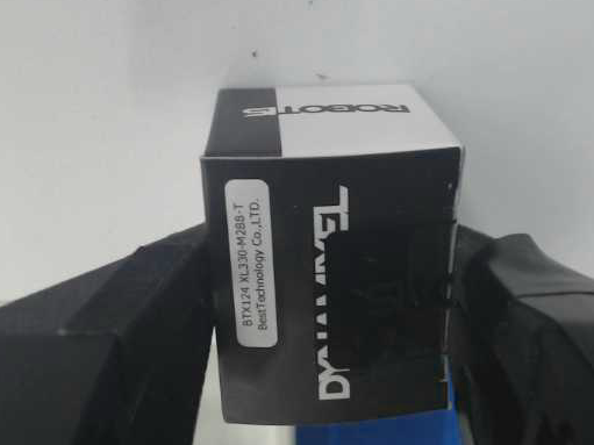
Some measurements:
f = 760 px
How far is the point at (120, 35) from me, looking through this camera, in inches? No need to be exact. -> About 7 in from the camera.
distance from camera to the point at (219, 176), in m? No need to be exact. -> Roughly 0.13 m from the viewpoint.
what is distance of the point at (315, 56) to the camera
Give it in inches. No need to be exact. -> Somewhere near 7 in.
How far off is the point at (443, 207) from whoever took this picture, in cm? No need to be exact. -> It's 14 cm away.
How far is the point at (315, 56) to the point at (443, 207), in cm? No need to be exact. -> I'd say 6 cm.
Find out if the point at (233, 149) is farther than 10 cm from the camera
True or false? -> True.
